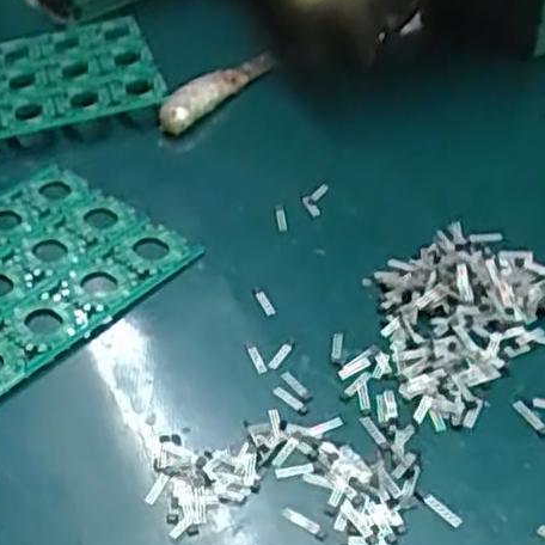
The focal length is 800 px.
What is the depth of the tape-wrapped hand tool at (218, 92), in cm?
50.2
